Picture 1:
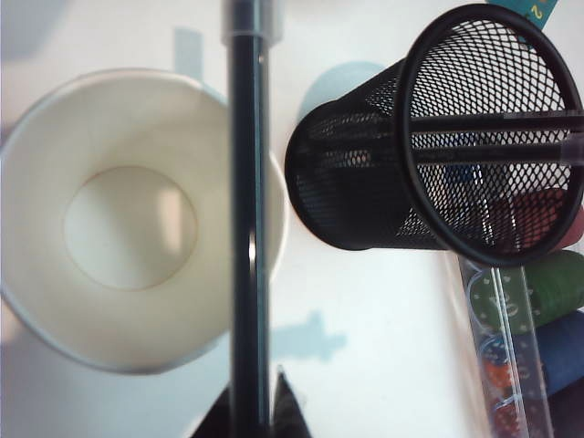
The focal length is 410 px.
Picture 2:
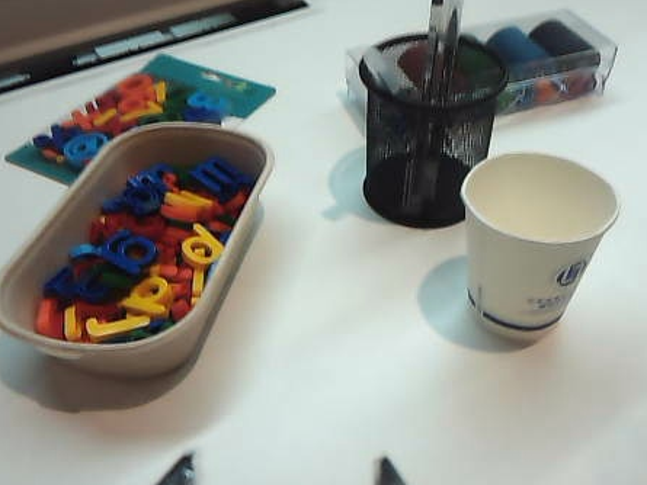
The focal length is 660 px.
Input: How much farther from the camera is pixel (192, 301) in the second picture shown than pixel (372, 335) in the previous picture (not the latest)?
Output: 134 mm
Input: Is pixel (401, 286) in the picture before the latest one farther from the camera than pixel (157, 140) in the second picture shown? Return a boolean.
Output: false
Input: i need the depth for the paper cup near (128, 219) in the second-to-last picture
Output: 176 mm
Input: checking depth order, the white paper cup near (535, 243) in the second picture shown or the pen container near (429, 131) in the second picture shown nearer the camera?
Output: the white paper cup
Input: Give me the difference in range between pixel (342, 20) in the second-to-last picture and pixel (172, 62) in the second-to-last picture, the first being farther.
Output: 40 mm
